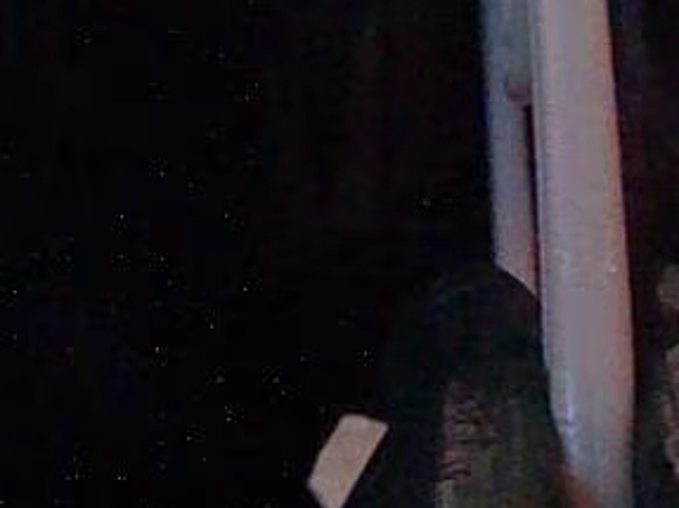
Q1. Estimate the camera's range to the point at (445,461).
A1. 6.3 cm

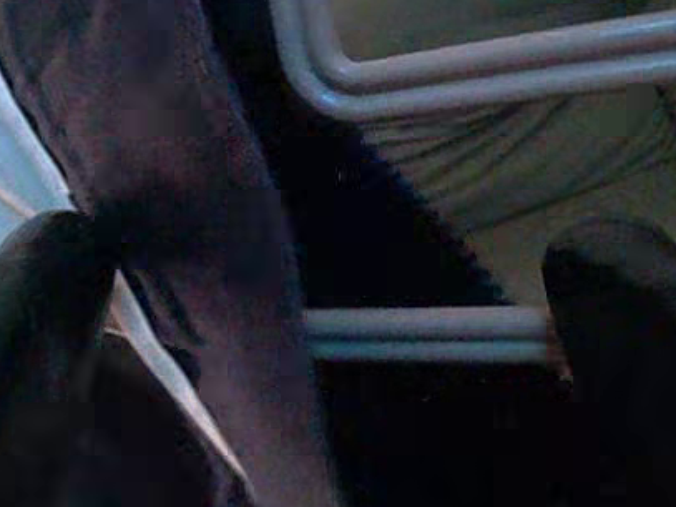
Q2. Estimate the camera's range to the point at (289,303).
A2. 9.7 cm

